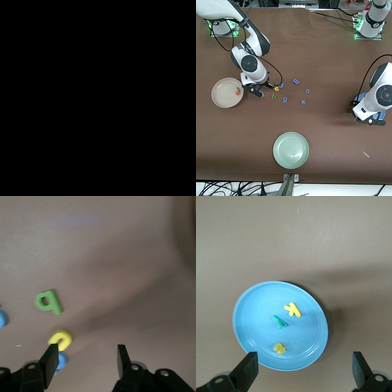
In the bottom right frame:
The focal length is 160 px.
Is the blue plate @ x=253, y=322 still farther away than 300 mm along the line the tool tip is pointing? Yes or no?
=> no
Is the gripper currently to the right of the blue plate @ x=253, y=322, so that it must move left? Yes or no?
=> yes
